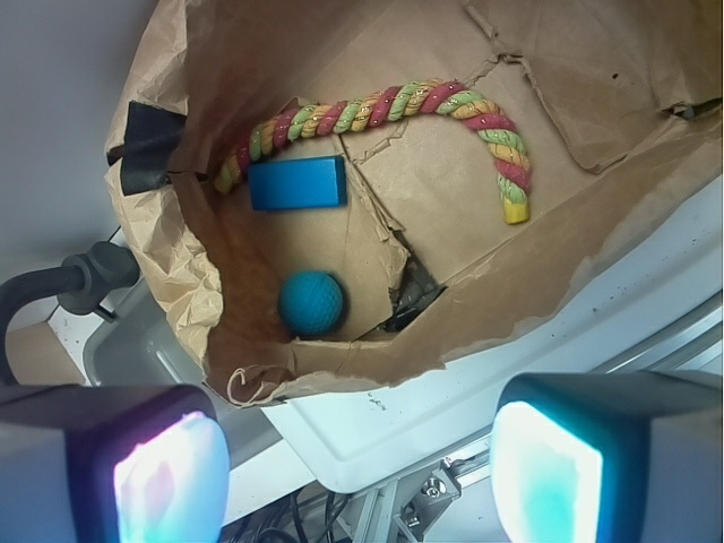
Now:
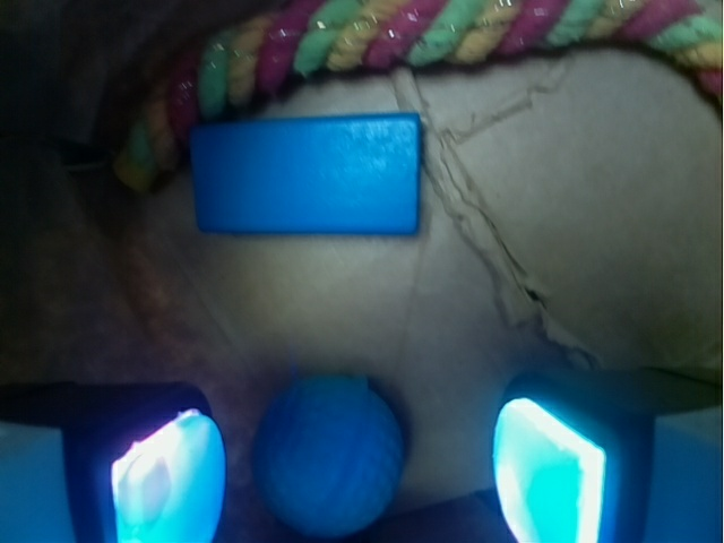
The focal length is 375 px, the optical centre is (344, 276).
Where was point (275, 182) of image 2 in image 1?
[282, 187]
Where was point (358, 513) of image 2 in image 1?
[316, 317]
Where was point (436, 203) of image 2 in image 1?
[352, 192]
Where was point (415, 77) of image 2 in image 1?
[340, 136]
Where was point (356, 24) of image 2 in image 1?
[309, 121]
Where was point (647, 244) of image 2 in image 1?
[448, 203]
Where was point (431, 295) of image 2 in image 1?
[354, 233]
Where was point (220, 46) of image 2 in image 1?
[257, 132]
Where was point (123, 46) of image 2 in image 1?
[217, 132]
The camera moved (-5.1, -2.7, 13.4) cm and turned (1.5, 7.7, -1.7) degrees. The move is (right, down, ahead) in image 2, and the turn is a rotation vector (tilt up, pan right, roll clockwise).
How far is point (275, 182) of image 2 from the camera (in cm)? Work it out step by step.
Same point in image 1: (282, 187)
Lens distortion: small
Without the rotation = (282, 187) rotated by (-1.5, -7.7, 1.7) degrees = (232, 192)
Parallax in x = 232 − 275 = -43 px
Pixels from centre = 232 − 344 = -112 px
Depth = (focal length × move right − pixels from centre × move ahead) ÷ parallax = (375 × (-5.1) − (-112) × 13.4) ÷ (-43) = (-1912.5 − (-1500.8)) ÷ (-43) = -411.7 ÷ (-43) = 9.6 cm
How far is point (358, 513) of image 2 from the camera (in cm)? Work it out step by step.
Same point in image 1: (316, 317)
Lens distortion: small
Without the rotation = (316, 317) rotated by (-1.5, -7.7, 1.7) degrees = (263, 326)
Parallax in y = 326 − 513 = -187 px
Pixels from centre = 326 − 276 = 50 px
Depth = (focal length × move down − pixels from centre × move ahead) ÷ parallax = (375 × (-2.7) − 50 × 13.4) ÷ (-187) = (-1012.5 − 670) ÷ (-187) = -1682.5 ÷ (-187) = 9.0 cm
